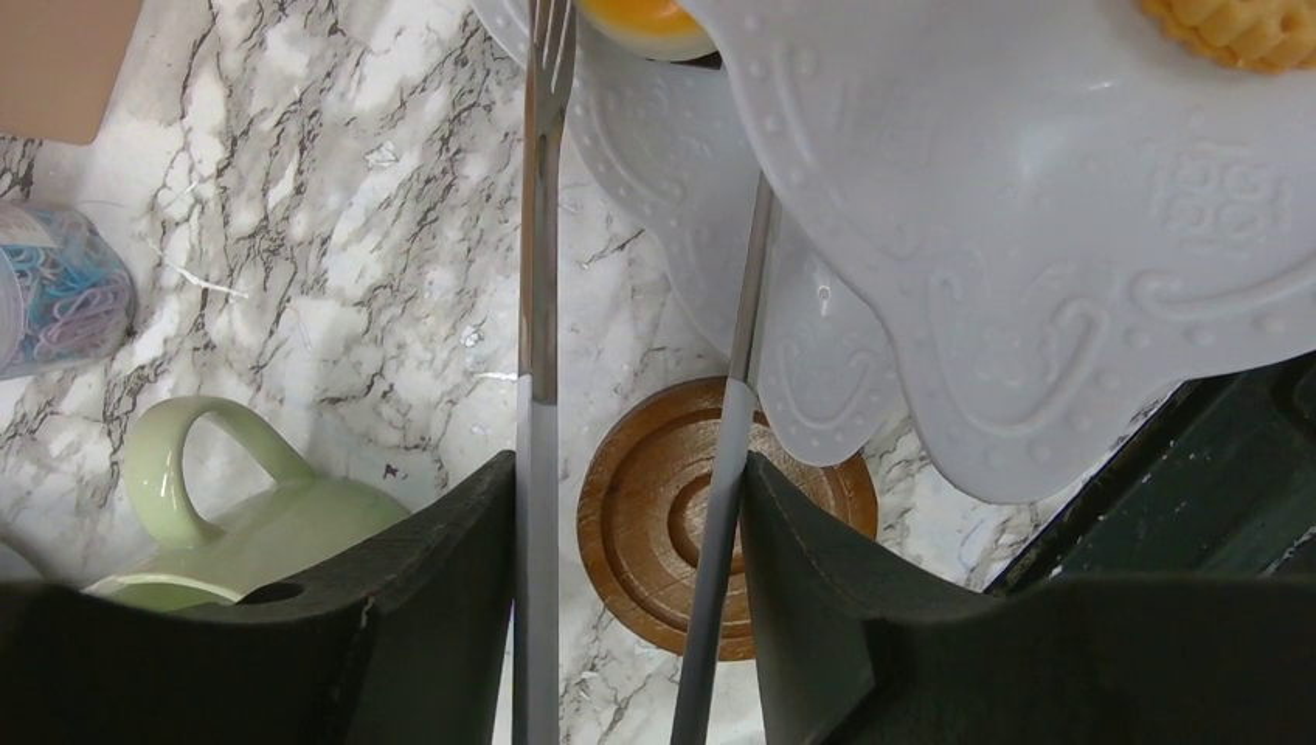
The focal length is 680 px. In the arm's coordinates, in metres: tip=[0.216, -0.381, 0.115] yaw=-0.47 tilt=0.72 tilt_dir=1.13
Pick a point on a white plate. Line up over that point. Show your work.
White plate: pixel (1043, 179)
Where the gripper would land: (648, 390)
Error right in the image ≈ 0.065 m
Error up in the image ≈ 0.055 m
Image right, in the arm's axes = (cos(yaw), sin(yaw)) = (cos(-0.47), sin(-0.47)) = (0.892, -0.453)
Image up, in the arm's axes = (-sin(yaw), cos(yaw)) = (0.453, 0.892)
Move = error right · image right + error up · image up = 0.065 · (0.892, -0.453) + 0.055 · (0.453, 0.892) = (0.083, 0.020) m
Target = tip + move = (0.216, -0.381) + (0.083, 0.020) = (0.299, -0.361) m
Distance to move = √(0.083² + 0.020²) = 0.085 m
Lined up already (within 0.02 m)? 0.085 ≥ 0.02, so no
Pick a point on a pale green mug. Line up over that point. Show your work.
Pale green mug: pixel (308, 519)
Where the gripper would land: (648, 390)
Error right in the image ≈ -0.108 m
Error up in the image ≈ -0.036 m
Image right, in the arm's axes = (cos(yaw), sin(yaw)) = (cos(-0.47), sin(-0.47)) = (0.892, -0.453)
Image up, in the arm's axes = (-sin(yaw), cos(yaw)) = (0.453, 0.892)
Move = error right · image right + error up · image up = -0.108 · (0.892, -0.453) + (-0.036) · (0.453, 0.892) = (-0.113, 0.017) m
Target = tip + move = (0.216, -0.381) + (-0.113, 0.017) = (0.103, -0.364) m
Distance to move = √((-0.113)² + 0.017²) = 0.114 m
Lined up already (within 0.02 m)? 0.114 ≥ 0.02, so no
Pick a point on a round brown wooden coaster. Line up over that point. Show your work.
Round brown wooden coaster: pixel (641, 508)
Where the gripper would land: (648, 390)
Error right in the image ≈ -0.003 m
Error up in the image ≈ -0.043 m
Image right, in the arm's axes = (cos(yaw), sin(yaw)) = (cos(-0.47), sin(-0.47)) = (0.892, -0.453)
Image up, in the arm's axes = (-sin(yaw), cos(yaw)) = (0.453, 0.892)
Move = error right · image right + error up · image up = -0.003 · (0.892, -0.453) + (-0.043) · (0.453, 0.892) = (-0.022, -0.037) m
Target = tip + move = (0.216, -0.381) + (-0.022, -0.037) = (0.194, -0.418) m
Distance to move = √((-0.022)² + (-0.037)²) = 0.043 m
Lined up already (within 0.02 m)? 0.043 ≥ 0.02, so no
